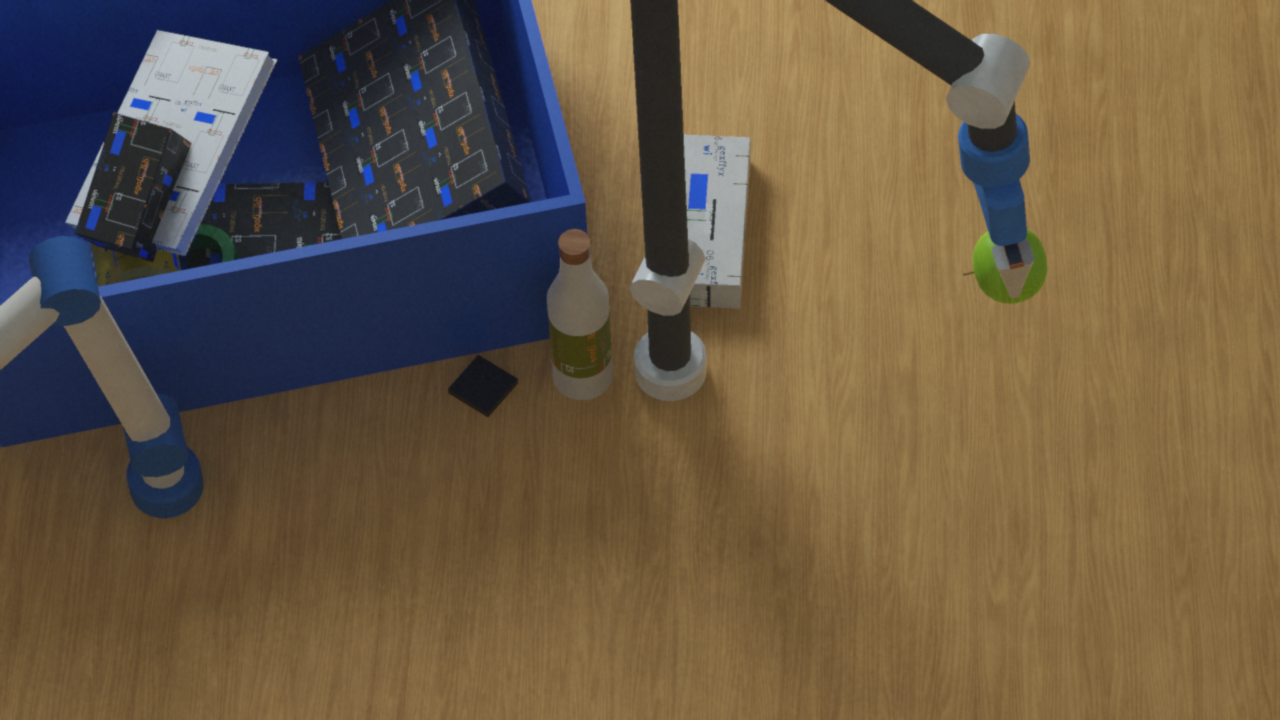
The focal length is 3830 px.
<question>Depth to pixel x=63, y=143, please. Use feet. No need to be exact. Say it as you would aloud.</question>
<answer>thirteen feet</answer>
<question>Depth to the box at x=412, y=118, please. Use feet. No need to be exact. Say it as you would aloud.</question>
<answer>thirteen feet</answer>
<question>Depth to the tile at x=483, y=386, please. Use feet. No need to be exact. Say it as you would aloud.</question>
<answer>twelve feet</answer>
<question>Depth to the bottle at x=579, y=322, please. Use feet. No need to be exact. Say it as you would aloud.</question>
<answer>twelve feet</answer>
